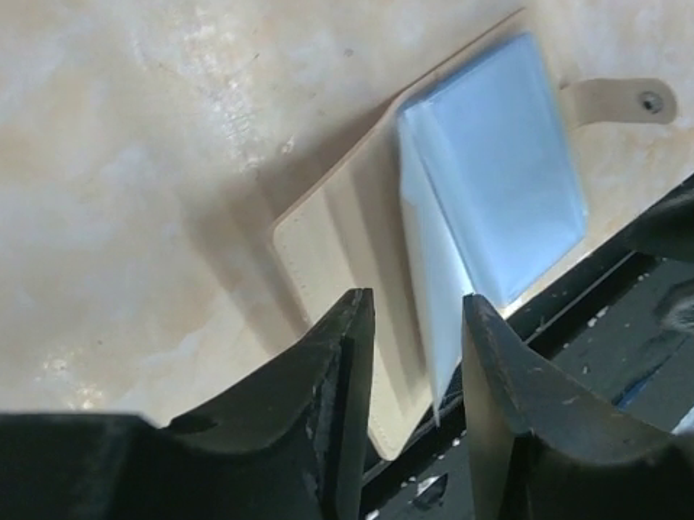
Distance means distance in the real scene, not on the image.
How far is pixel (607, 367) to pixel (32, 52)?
Around 29.8cm.
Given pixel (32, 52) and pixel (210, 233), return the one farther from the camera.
The farther one is pixel (210, 233).
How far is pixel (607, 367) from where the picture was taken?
It's about 33.0cm away.
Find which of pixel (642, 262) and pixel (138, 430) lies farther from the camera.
Pixel (642, 262) is more distant.
